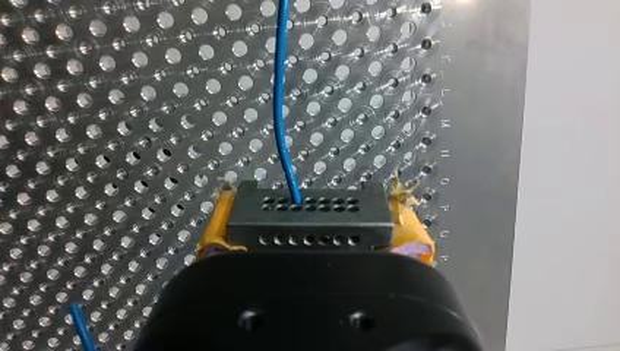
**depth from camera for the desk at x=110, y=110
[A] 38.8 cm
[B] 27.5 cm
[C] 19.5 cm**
[B]

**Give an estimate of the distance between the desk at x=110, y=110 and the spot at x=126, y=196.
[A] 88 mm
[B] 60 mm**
[B]

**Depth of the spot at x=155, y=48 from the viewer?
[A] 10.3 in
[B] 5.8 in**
[A]

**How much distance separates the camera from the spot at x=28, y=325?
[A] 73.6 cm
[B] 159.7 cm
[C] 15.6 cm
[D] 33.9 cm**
[D]

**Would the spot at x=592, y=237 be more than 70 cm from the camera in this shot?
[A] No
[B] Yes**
[A]

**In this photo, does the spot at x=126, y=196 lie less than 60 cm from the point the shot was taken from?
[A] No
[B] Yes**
[B]

